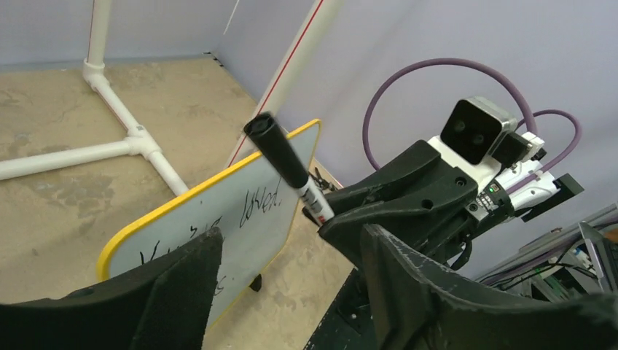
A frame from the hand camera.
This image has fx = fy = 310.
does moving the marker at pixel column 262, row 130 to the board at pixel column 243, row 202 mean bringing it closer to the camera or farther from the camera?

Farther.

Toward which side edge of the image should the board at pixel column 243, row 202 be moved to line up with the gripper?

Right.

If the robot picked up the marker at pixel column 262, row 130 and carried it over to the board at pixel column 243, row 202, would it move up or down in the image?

Down.

